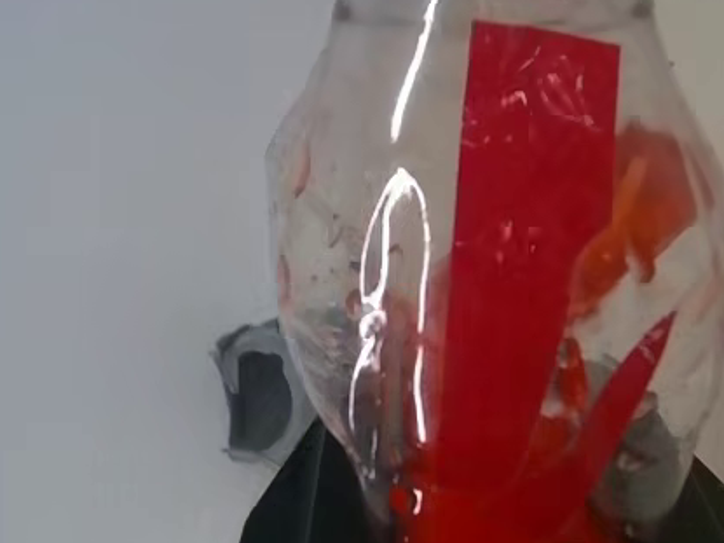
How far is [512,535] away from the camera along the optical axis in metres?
0.058

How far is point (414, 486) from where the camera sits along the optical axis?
0.061 m

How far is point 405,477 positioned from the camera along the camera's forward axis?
0.202ft

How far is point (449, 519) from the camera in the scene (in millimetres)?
59

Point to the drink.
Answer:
(529, 468)

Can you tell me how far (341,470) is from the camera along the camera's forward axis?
0.222ft

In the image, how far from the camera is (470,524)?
0.059m

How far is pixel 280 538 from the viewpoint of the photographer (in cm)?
6.1
